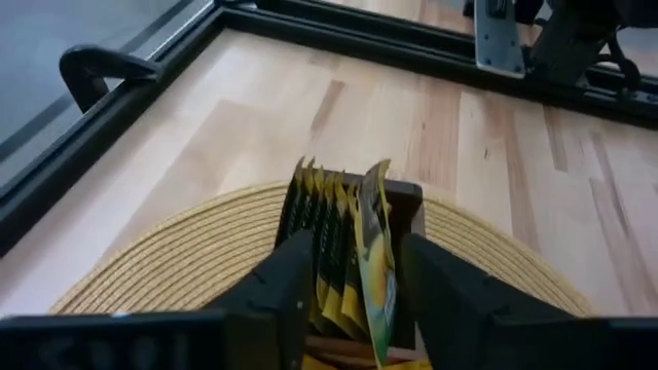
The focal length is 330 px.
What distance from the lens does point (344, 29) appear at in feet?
1.199

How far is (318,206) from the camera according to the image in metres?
0.147

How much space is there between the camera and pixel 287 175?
10.24 inches

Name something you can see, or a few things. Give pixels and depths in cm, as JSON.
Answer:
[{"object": "yellow sachet", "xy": [372, 247], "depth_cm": 13.6}]

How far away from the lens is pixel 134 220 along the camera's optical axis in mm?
224

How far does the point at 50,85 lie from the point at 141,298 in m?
1.817

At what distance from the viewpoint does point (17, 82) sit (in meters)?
1.483

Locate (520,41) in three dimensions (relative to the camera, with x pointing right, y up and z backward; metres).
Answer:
(0.236, 0.183, -0.412)

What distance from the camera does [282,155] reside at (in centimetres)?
27.2

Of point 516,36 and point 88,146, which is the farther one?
point 516,36

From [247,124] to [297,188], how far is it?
15.8 centimetres

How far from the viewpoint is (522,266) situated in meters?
0.228

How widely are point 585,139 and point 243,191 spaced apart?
0.326 m

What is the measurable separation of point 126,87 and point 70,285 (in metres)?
0.164

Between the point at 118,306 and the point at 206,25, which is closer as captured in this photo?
the point at 118,306

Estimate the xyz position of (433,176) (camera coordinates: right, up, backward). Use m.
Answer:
(0.083, 0.010, -0.274)

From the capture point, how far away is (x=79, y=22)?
70.64 inches

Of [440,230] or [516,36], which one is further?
[516,36]
